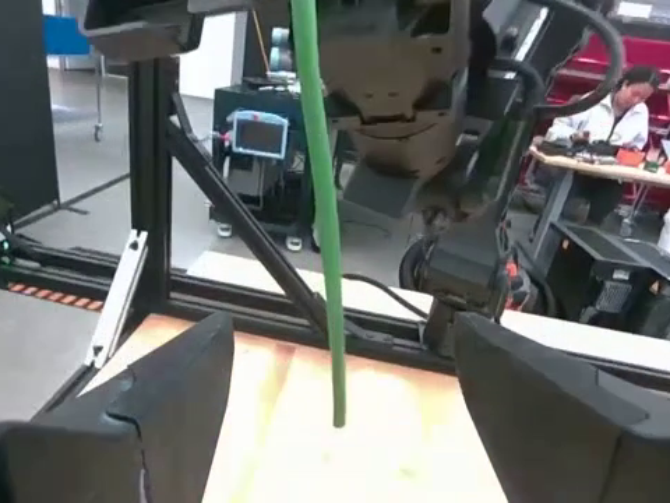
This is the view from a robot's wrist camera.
In terms of distance to the camera, which is greater: the spot at pixel <578, 228> or the spot at pixel <600, 164>? -> The spot at pixel <600, 164>
Going by depth from the camera, is the spot at pixel <603, 203> the nearer one relative to the spot at pixel <191, 39>? Yes or no? -> No
Need the farther of the spot at pixel <137, 431> and the spot at pixel <553, 274> from the camera. -> The spot at pixel <553, 274>
i need the depth for the spot at pixel <391, 23>
Answer in cm. -> 14 cm
